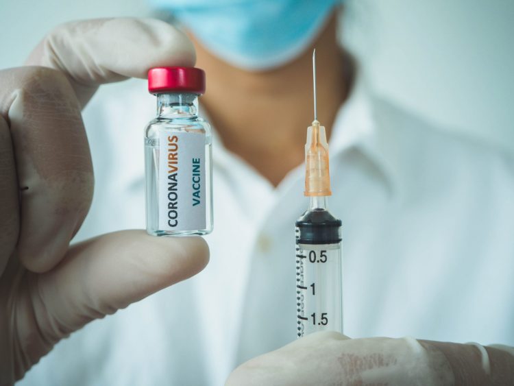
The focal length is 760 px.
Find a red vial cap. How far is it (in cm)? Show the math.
Location: (176, 80)
Edge pixels: (148, 79), (204, 80)
Size in the image = sqrt((204 - 148)^2 + (80 - 79)^2) = 56 px
Physical size: about 1.3 cm
Depth = focal length * physical size / size in the image = 760 * 1.3 / 56 = 17.6 cm
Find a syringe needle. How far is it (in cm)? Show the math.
Location: (314, 84)
Edge pixels: (314, 49), (315, 120)
Size in the image = sqrt((315 - 314)^2 + (120 - 49)^2) = 71 px
Physical size: about 1.6 cm
Depth = focal length * physical size / size in the image = 760 * 1.6 / 71 = 17.1 cm
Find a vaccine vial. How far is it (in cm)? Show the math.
Location: (177, 155)
Edge pixels: (176, 67), (180, 234)
Size in the image = sqrt((180 - 176)^2 + (234 - 67)^2) = 167 px
Physical size: about 3.8 cm
Depth = focal length * physical size / size in the image = 760 * 3.8 / 167 = 17.3 cm
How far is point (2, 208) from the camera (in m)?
0.170
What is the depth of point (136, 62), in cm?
18.3
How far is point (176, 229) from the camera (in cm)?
17.2
